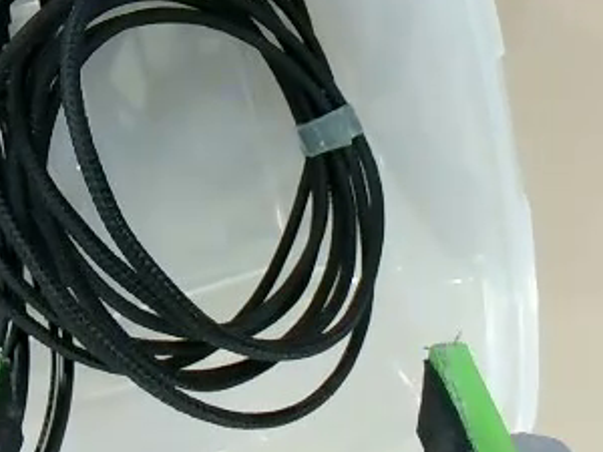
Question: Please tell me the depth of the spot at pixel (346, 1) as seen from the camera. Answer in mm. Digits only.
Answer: 253

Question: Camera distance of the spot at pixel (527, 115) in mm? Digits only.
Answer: 280

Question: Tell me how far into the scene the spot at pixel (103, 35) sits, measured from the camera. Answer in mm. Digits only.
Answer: 209

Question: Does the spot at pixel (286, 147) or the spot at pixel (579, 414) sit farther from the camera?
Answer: spot at pixel (579, 414)

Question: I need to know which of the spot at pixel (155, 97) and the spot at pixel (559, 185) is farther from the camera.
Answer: spot at pixel (559, 185)

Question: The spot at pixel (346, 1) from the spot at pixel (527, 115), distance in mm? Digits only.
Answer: 87

